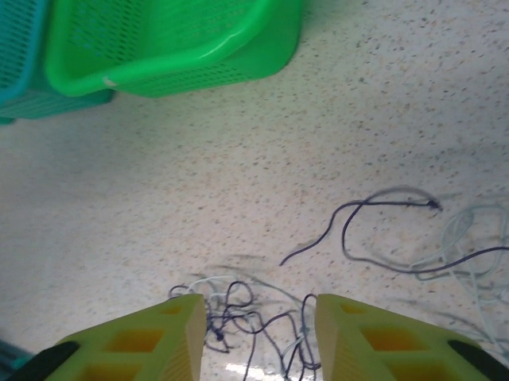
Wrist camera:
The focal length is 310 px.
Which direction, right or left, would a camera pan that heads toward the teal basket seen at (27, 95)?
Left
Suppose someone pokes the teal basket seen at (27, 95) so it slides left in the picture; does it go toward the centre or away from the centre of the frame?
Away from the centre
